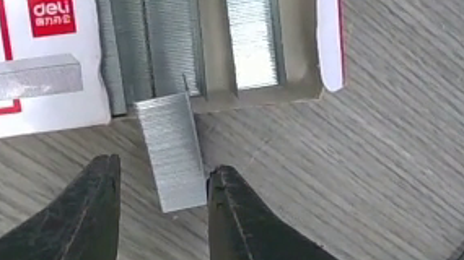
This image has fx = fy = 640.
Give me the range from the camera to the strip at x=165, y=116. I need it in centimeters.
15.8
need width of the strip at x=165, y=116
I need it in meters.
0.013
